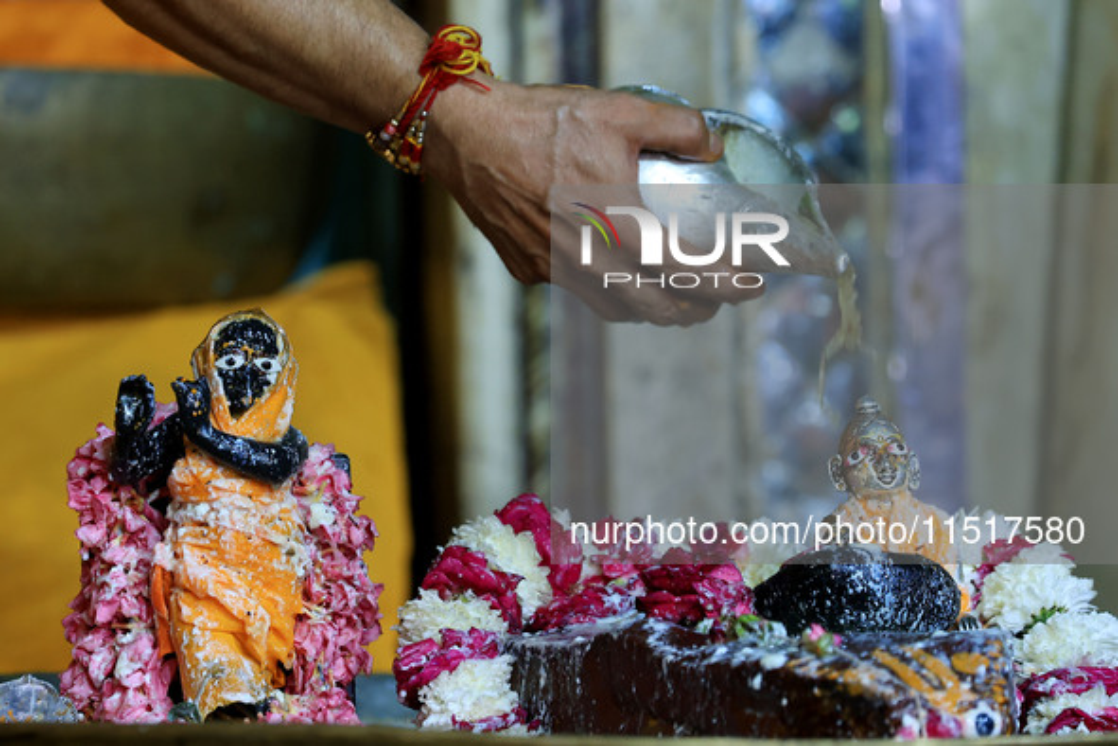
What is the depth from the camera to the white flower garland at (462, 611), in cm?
144.4
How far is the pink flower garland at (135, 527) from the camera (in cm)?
143.5
